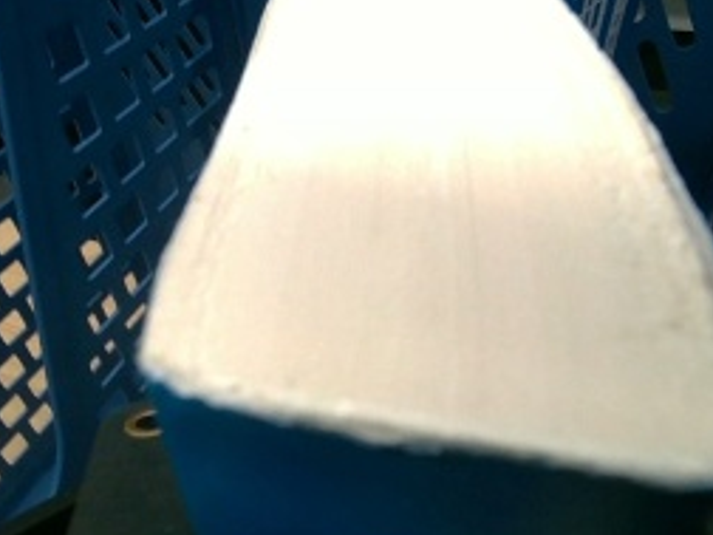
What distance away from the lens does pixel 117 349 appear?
21.0 cm

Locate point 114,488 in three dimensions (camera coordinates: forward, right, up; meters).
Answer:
(0.072, -0.029, -0.027)

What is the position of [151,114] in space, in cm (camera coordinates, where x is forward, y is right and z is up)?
(19.3, -6.5, 4.9)

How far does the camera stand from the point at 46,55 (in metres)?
0.148

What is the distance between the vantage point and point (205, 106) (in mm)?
217

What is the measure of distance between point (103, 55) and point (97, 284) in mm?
67

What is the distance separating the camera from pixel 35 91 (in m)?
0.147

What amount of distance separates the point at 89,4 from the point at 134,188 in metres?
0.056

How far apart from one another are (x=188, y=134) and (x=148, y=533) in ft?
0.553

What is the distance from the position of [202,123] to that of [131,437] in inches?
6.22

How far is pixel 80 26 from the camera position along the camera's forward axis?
0.513 feet

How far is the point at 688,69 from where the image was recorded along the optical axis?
0.176 m

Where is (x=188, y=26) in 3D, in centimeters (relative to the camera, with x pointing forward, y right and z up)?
(20.2, -5.6, 8.0)

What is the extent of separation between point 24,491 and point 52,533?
24.4 centimetres

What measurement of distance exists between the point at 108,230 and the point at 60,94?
4.5cm

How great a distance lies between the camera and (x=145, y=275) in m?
0.211

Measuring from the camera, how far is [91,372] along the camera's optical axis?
19.4 centimetres

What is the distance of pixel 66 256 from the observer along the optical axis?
170 millimetres
